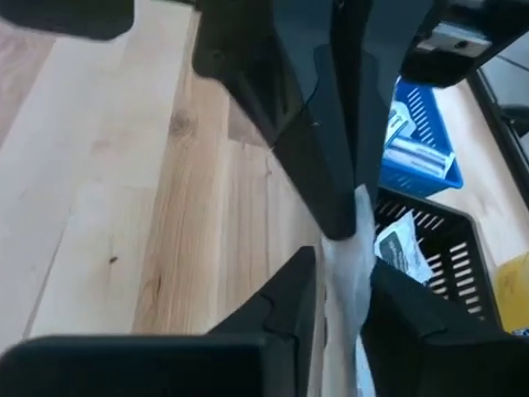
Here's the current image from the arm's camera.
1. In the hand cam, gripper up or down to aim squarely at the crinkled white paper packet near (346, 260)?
up
